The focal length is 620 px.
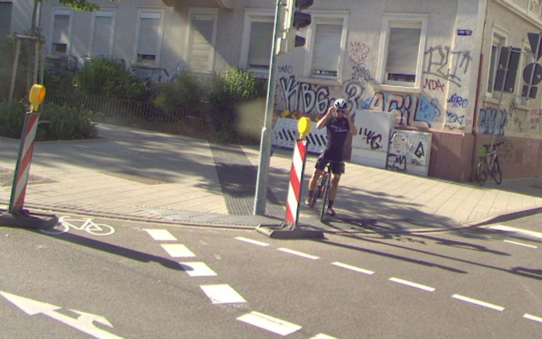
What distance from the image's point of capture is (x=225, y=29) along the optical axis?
2113 centimetres

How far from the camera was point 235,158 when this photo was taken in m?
15.5

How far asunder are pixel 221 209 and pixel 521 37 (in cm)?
1412

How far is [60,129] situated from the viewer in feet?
48.7

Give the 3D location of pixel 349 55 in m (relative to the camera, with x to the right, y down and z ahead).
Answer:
(2.40, -3.29, 18.34)

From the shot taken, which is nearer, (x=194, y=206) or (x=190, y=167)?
(x=194, y=206)

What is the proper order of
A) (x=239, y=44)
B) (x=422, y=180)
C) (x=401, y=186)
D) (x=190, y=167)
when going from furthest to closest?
(x=239, y=44) > (x=422, y=180) > (x=401, y=186) > (x=190, y=167)

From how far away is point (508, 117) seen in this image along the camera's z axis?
18999mm

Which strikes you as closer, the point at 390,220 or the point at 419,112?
the point at 390,220

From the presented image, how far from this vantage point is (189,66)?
22.1 metres

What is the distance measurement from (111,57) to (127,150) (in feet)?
36.2

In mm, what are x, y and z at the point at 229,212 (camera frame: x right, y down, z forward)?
(-580, 584, 9015)

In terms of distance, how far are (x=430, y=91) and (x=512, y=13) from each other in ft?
13.1

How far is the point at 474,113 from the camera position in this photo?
16.7m

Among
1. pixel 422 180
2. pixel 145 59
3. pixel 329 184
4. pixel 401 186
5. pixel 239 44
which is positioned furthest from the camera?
pixel 145 59

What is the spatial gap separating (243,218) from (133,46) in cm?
1660

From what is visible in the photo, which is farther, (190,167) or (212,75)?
(212,75)

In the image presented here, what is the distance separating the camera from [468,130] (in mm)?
16484

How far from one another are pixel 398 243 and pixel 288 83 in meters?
12.1

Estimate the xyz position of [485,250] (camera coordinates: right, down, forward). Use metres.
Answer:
(2.96, 1.08, 8.37)

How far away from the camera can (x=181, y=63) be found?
878 inches

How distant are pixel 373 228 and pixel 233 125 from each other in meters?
10.5

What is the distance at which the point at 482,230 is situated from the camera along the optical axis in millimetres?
10178
